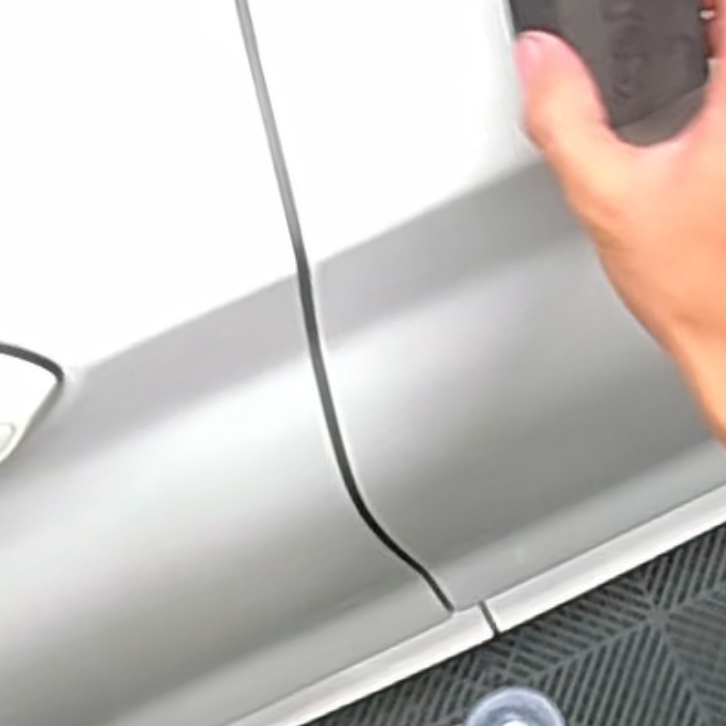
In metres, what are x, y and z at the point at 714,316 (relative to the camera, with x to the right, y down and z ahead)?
(0.096, -0.013, 0.304)

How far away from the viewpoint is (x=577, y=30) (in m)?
0.317

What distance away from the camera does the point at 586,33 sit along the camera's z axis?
0.319 metres

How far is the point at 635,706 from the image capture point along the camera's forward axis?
125.2cm

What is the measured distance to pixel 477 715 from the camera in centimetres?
28.3

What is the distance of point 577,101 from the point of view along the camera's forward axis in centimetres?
30.8

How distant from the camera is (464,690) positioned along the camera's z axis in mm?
1296

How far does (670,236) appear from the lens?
30.0cm

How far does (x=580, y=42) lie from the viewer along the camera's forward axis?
0.319 m

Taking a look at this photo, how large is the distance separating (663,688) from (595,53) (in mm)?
1070

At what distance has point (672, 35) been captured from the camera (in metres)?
0.335

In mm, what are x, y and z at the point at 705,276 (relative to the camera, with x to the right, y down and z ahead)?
(93, -23, 301)

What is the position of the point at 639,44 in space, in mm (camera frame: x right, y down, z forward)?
(82, -95, 330)
